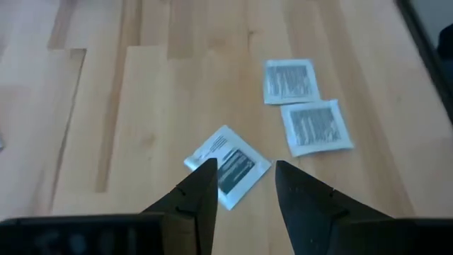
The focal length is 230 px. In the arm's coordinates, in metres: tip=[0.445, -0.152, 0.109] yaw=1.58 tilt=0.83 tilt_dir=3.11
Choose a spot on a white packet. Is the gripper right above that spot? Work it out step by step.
White packet: at (243, 165)
Spot straight below the gripper: (236, 202)
Error right in the picture ~ 0.005 m
Error up in the picture ~ 0.031 m
Picture right, in the arm's axes = (cos(yaw), sin(yaw)) = (cos(1.58), sin(1.58)) = (-0.009, 1.000)
Picture up, in the arm's axes = (-sin(yaw), cos(yaw)) = (-1.000, -0.009)
Move = error right * picture right + error up * picture up = 0.005 * (-0.009, 1.000) + 0.031 * (-1.000, -0.009) = (-0.031, 0.005) m
New position = tip + move = (0.445, -0.152) + (-0.031, 0.005) = (0.414, -0.147) m
Distance to move = sqrt((-0.031)**2 + 0.005**2) = 0.031 m
Lined up (within 0.02 m)? 0.031 >= 0.02, so no
